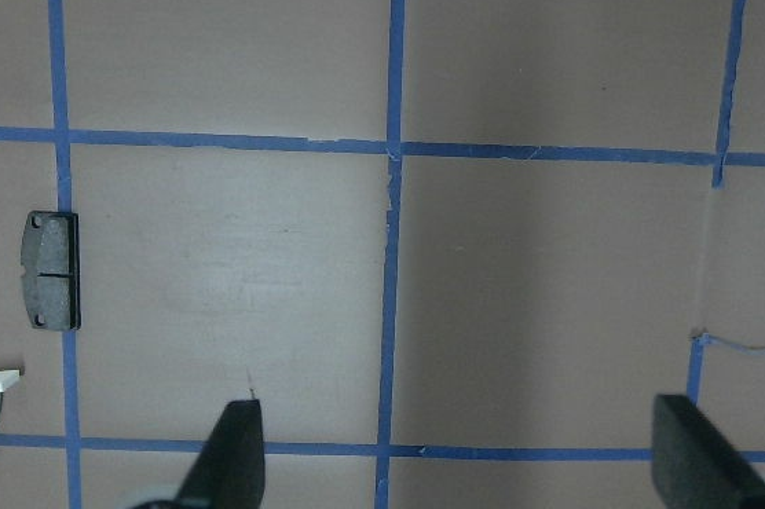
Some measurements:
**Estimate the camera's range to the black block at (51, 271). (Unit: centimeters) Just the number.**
47

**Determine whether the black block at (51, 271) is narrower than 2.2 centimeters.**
nope

